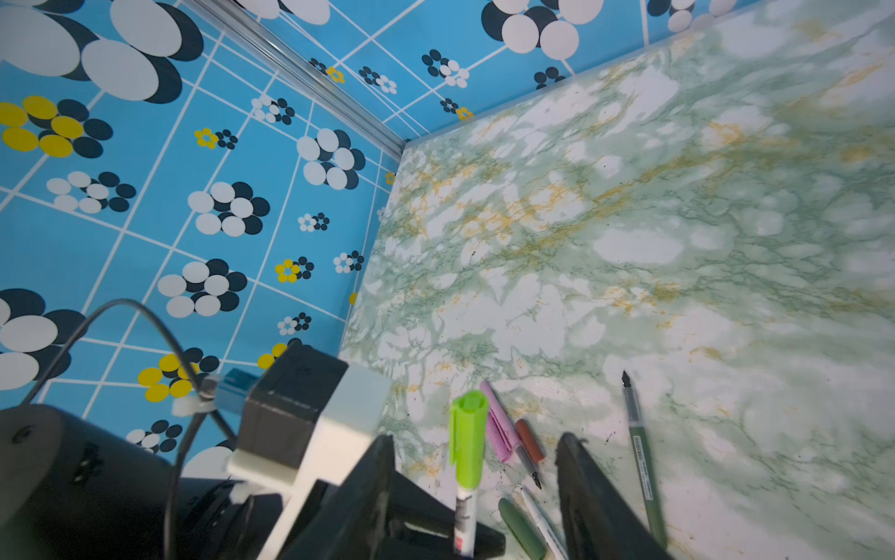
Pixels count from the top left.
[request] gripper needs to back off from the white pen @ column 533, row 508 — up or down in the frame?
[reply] up
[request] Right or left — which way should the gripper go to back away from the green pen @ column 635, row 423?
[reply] left
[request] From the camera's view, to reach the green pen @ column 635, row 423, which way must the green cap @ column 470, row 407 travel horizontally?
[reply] right
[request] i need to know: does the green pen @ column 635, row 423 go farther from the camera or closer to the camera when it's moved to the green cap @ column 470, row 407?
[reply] closer
